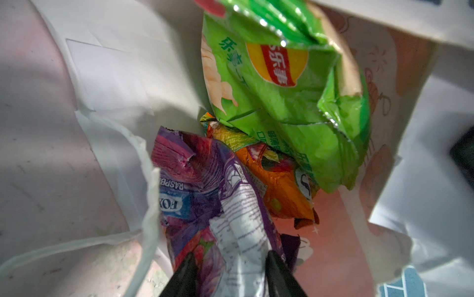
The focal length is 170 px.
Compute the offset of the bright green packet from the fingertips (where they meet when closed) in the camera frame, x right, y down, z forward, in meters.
0.034, -0.086, 0.013
